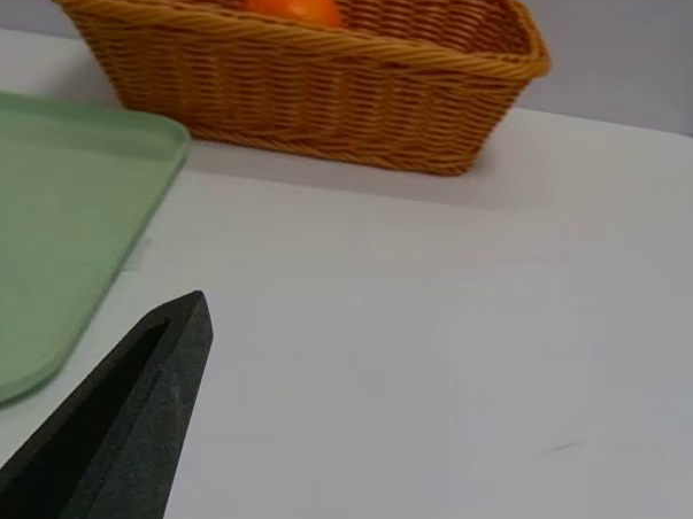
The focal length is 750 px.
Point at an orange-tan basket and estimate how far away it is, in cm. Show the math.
Pixel: (389, 91)
Edge pixels: (68, 15), (519, 92)
Apparent span = √((519 − 68)² + (92 − 15)²) = 458 px
True span ≈ 25.4 cm
Distance = focal length × true span / apparent span = 750 × 25.4 / 458 = 41.6 cm
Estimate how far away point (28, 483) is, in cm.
8.0
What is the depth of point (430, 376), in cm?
32.2
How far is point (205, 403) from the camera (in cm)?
28.5
